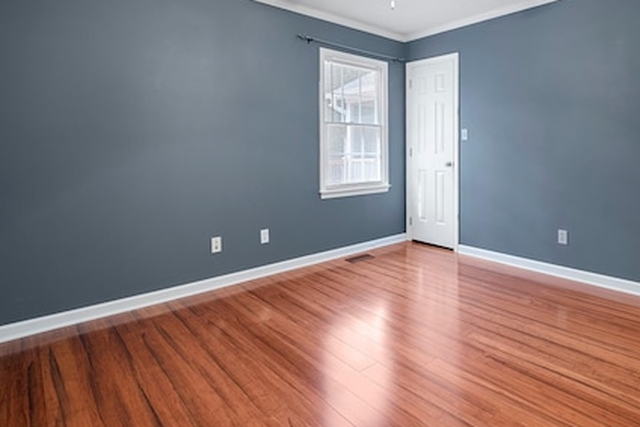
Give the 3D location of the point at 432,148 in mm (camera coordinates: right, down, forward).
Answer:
(1365, -784, 4307)

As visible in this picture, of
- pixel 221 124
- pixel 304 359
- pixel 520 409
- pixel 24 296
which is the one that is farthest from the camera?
pixel 221 124

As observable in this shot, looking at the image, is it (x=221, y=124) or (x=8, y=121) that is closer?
(x=8, y=121)

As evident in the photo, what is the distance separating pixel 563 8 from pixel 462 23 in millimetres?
1076

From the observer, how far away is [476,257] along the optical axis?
393 centimetres

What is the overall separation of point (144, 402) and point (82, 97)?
2.00 meters

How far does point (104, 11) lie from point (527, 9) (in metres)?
3.51

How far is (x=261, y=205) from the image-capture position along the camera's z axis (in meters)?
3.64

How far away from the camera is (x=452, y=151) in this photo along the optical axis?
4.07 meters

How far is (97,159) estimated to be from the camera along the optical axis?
2904mm

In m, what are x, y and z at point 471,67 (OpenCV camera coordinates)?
(1.65, -1.59, 3.74)

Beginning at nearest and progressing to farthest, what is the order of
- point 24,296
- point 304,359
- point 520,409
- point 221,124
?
point 520,409
point 304,359
point 24,296
point 221,124

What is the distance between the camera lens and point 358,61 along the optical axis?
4.08 meters

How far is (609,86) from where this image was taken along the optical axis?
8.86 feet

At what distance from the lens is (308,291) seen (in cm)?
326

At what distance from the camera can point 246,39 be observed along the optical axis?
11.1 ft

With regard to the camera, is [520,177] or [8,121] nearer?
[8,121]

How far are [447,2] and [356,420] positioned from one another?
3444 mm

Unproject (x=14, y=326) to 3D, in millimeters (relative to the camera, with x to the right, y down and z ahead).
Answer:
(-1828, 664, 2779)

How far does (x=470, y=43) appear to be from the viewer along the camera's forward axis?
3.72 m

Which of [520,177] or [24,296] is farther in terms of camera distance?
[520,177]

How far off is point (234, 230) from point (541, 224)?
2.82 meters

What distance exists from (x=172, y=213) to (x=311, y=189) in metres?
1.28
